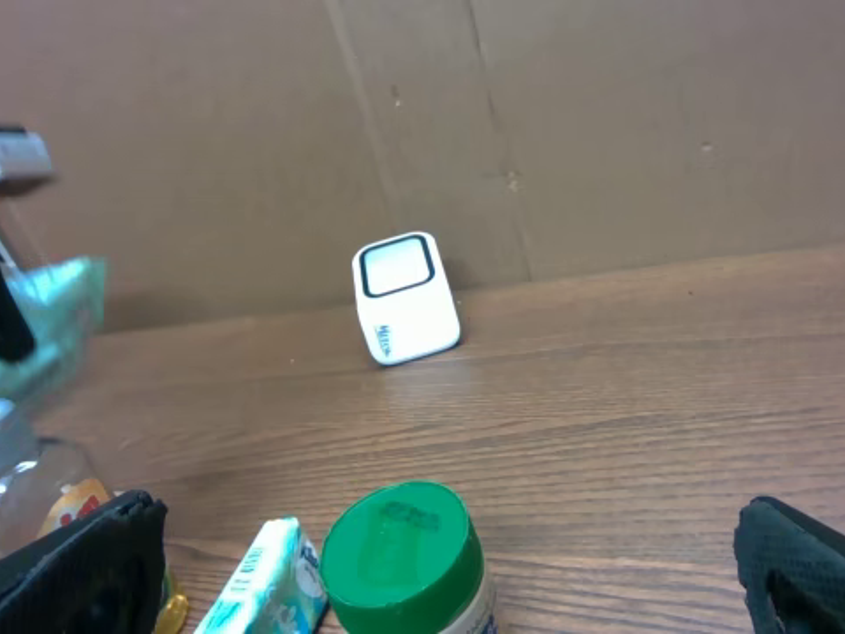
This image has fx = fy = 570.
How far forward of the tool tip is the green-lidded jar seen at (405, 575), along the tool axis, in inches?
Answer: 3.4
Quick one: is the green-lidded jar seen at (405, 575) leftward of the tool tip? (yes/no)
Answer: yes
